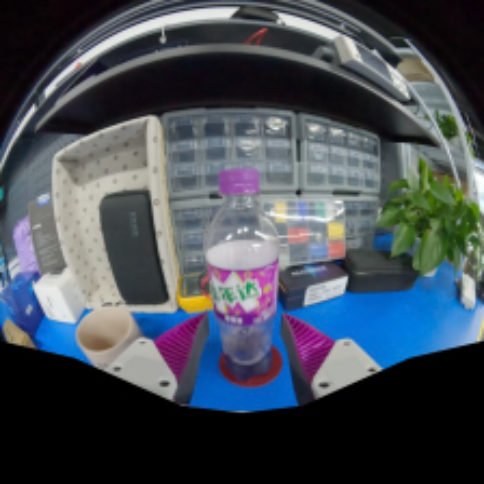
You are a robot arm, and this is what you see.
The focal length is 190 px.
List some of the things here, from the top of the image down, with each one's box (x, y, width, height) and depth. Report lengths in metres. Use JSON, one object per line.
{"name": "clear plastic organizer box", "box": [162, 108, 136, 91], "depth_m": 0.325}
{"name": "clear plastic organizer box", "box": [298, 115, 82, 77], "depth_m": 0.376}
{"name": "plastic bottle", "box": [205, 169, 74, 211], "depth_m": 0.123}
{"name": "black case", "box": [99, 190, 70, 115], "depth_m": 0.258}
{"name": "clear plastic organizer box", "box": [261, 197, 85, 71], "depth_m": 0.369}
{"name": "yellow plastic object", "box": [274, 201, 13, 22], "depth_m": 0.359}
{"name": "yellow plastic object", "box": [328, 223, 16, 17], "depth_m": 0.379}
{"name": "black case", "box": [344, 248, 75, 44], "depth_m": 0.316}
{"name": "yellow plastic object", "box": [177, 279, 35, 34], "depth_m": 0.317}
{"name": "beige cup", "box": [76, 307, 67, 62], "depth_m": 0.192}
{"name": "red round coaster", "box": [218, 346, 65, 41], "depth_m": 0.218}

